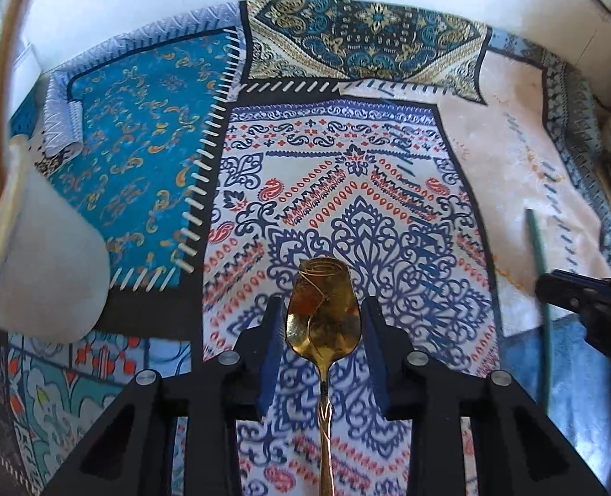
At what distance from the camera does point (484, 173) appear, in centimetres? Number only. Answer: 17.5
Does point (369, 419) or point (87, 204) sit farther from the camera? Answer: point (87, 204)
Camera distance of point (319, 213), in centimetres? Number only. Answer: 16.1
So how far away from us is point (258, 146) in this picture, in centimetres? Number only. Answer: 17.9
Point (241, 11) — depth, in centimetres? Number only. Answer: 17.7
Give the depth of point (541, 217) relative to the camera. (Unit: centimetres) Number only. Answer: 16.4
